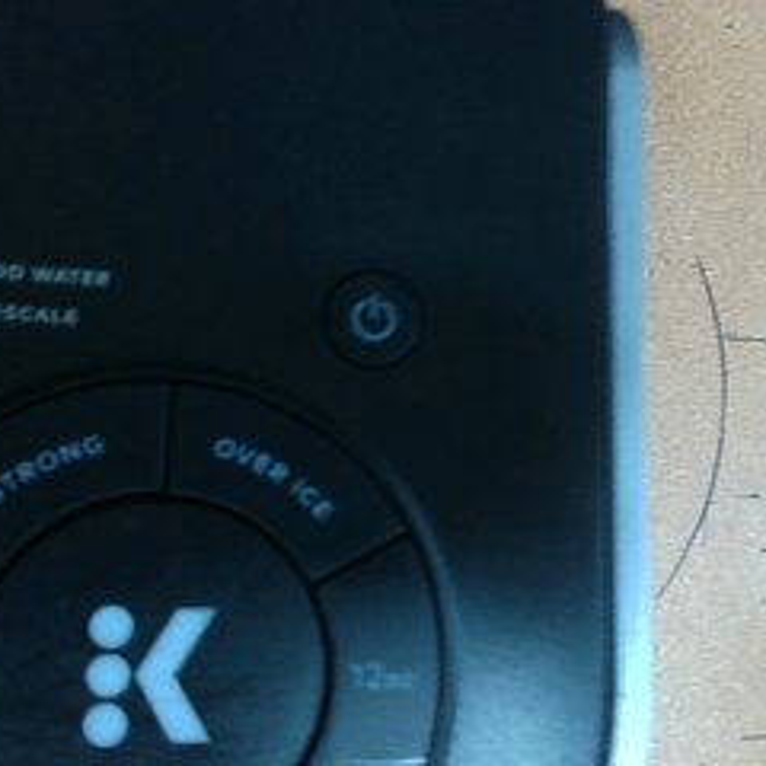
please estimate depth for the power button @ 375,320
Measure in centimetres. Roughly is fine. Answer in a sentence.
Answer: The power button @ 375,320 appears at a camera distance of 12 centimetres.
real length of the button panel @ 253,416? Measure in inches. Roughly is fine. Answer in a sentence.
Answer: Physically, the button panel @ 253,416 is about 1 inch in length.
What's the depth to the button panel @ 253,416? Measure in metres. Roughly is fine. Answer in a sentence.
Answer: Relative to the camera, the button panel @ 253,416 sits at a depth of 0.11 metres.
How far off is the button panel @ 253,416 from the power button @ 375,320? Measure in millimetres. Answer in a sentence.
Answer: The segment joining the power button @ 375,320 and the button panel @ 253,416 has a length of 19 millimetres.
